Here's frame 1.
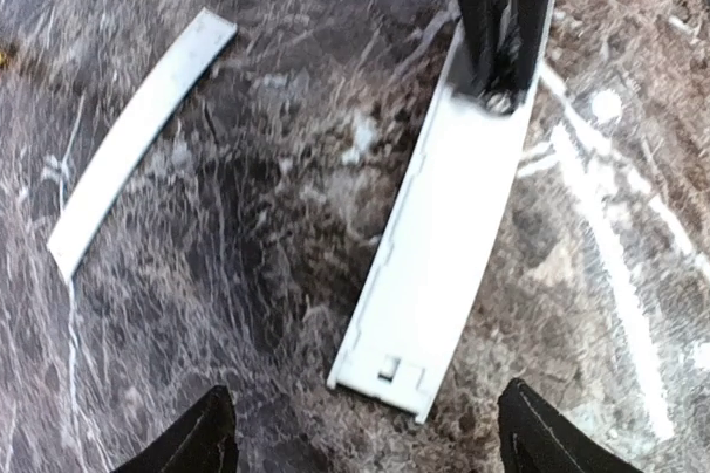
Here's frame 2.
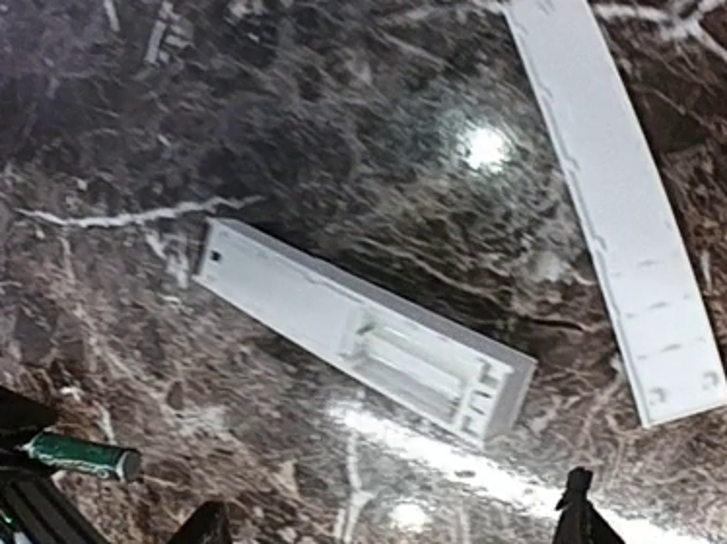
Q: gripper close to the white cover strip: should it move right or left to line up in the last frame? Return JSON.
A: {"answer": "right"}
